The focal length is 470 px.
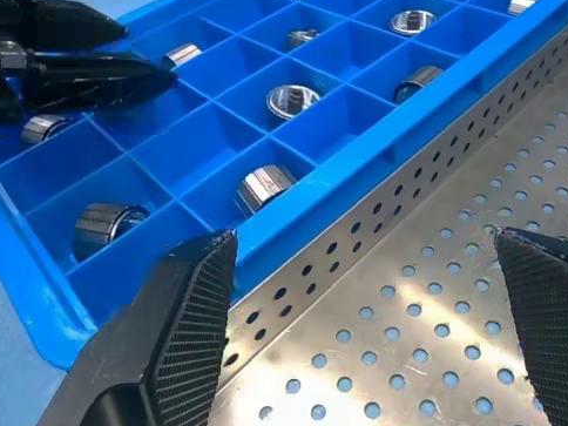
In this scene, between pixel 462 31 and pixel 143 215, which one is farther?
pixel 462 31

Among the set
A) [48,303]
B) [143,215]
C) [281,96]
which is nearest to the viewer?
[48,303]

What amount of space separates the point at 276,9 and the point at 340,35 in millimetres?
82

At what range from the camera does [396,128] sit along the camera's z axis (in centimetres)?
22.6

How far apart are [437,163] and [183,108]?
0.590ft

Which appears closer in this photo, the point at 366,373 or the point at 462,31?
the point at 366,373

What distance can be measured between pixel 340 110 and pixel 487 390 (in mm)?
180

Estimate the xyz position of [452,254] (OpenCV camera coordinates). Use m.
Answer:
(0.091, 0.022, 0.247)

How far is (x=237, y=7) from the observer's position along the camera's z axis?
1.298 ft

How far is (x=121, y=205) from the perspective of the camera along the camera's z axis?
250 mm

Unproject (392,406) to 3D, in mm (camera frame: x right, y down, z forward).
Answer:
(48, 85, 204)

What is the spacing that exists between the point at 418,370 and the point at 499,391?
0.035 meters

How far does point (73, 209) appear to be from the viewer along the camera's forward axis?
256 millimetres

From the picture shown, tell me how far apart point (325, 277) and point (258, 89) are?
0.144 m

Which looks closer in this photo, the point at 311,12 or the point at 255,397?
the point at 255,397

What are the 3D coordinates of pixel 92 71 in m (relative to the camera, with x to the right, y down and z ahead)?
(-0.103, -0.077, 0.251)

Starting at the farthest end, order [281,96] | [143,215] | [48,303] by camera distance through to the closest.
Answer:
1. [281,96]
2. [143,215]
3. [48,303]

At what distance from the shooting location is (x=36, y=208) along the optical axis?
24.6 centimetres

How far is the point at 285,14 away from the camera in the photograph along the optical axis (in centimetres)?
36.1

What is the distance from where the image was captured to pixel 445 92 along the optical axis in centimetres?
24.1

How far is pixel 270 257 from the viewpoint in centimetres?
20.2

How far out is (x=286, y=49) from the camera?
372 millimetres

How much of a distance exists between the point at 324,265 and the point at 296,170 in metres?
0.059
